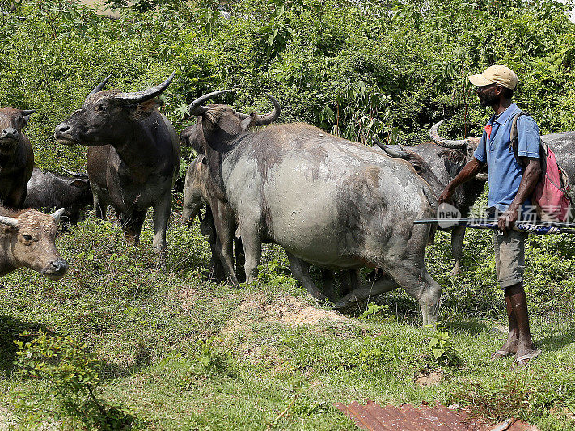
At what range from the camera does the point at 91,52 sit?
31250 mm

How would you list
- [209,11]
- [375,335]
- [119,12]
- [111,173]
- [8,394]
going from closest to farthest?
[8,394], [375,335], [111,173], [209,11], [119,12]

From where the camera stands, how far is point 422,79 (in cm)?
2965

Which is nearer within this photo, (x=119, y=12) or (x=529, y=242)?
(x=529, y=242)

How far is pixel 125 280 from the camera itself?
15999 millimetres

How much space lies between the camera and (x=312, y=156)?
1582cm

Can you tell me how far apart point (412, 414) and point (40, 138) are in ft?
56.8

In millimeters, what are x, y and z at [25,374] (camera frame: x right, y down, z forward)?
(-2300, 1399, 12516)

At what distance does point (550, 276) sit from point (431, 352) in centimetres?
689

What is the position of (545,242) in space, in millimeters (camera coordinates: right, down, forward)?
(3652, 378, 20159)

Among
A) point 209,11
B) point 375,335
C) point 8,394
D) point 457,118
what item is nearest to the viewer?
point 8,394

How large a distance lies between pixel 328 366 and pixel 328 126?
15.2 m

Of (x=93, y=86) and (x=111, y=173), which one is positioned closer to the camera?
(x=111, y=173)

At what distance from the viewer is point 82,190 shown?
82.5 ft

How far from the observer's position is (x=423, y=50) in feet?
99.2

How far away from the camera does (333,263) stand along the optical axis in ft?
51.7

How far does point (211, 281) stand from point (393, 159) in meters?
4.27

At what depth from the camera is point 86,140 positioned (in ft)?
56.5

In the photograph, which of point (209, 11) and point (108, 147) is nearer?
point (108, 147)

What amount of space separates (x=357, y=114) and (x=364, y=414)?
655 inches

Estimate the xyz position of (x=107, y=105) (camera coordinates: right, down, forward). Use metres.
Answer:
(-2.20, -1.34, 17.41)

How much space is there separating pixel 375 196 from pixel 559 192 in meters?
2.94

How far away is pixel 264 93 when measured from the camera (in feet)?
89.5
